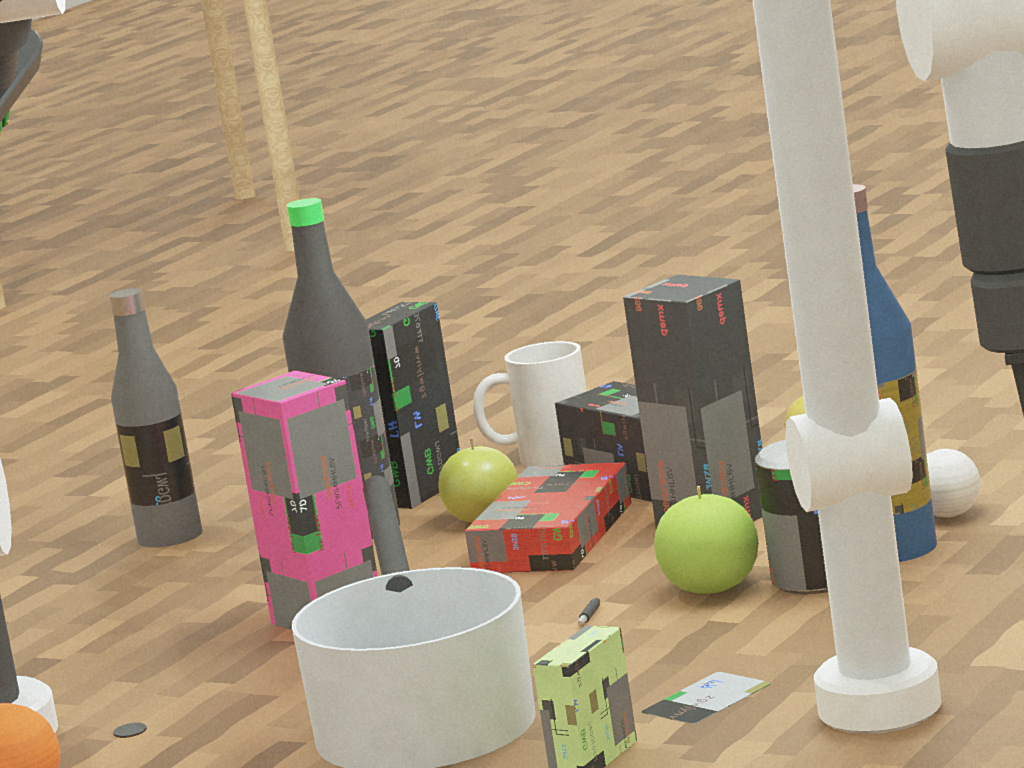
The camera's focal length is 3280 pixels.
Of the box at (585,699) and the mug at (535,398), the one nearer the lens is the box.
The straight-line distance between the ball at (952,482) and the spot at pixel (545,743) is 0.55 meters.
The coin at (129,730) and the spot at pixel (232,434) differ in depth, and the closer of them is the coin at (129,730).
